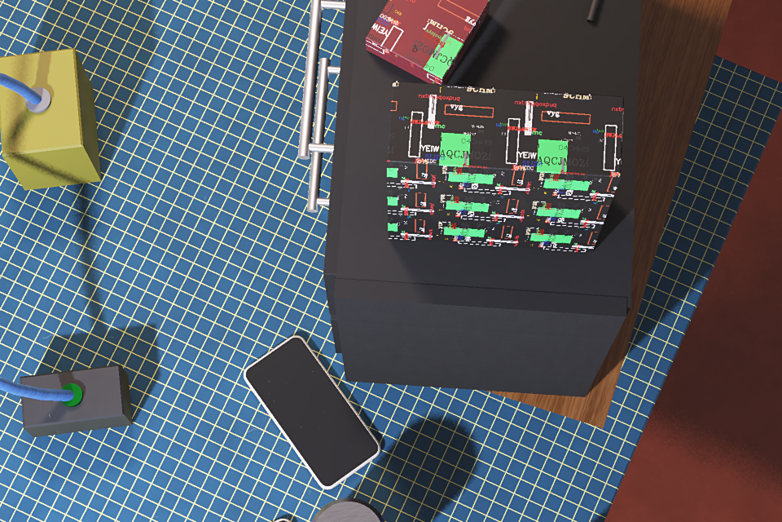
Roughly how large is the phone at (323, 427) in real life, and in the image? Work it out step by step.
Real span ≈ 14.8 cm
Edge pixels: (269, 351), (354, 471)
Span in pixels = √((354 − 269)² + (471 − 351)²) = 147 px
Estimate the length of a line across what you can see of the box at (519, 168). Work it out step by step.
Real span ≈ 16.7 cm
Edge pixels: (386, 159), (620, 175)
Span in pixels = √((620 − 386)² + (175 − 159)²) = 235 px
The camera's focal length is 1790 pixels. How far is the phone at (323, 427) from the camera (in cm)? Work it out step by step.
Depth = focal length × real span / span in pixels = 1790 × 14.8 / 147 = 180.2 cm
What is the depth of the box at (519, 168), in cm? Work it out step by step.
Depth = focal length × real span / span in pixels = 1790 × 16.7 / 235 = 127.2 cm
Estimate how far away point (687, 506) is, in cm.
260.8
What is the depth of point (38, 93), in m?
1.748
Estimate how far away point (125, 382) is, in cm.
176.6
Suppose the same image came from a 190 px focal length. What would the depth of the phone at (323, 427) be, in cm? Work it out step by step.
Depth = focal length × real span / span in pixels = 190 × 14.8 / 147 = 19.1 cm
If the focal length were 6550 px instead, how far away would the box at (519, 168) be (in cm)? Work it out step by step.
Depth = focal length × real span / span in pixels = 6550 × 16.7 / 235 = 465.5 cm
